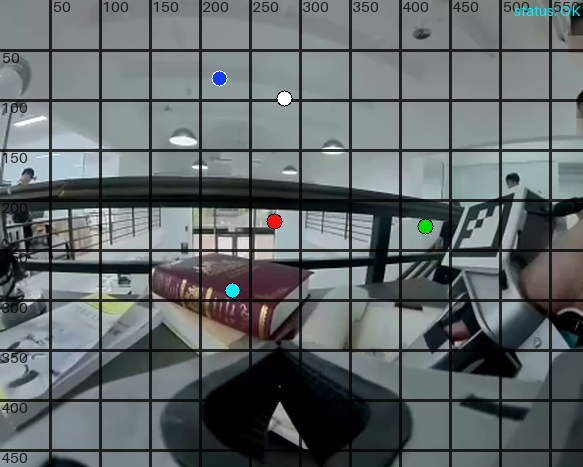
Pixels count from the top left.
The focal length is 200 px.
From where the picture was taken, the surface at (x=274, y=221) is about twenty-four feet away.
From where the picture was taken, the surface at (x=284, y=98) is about thirteen feet away.
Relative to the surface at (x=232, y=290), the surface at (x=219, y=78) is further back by ten feet.
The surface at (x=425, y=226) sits eleven feet from the camera.
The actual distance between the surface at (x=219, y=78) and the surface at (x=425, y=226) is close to fifteen feet.
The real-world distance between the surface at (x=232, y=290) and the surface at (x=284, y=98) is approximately sixteen feet.
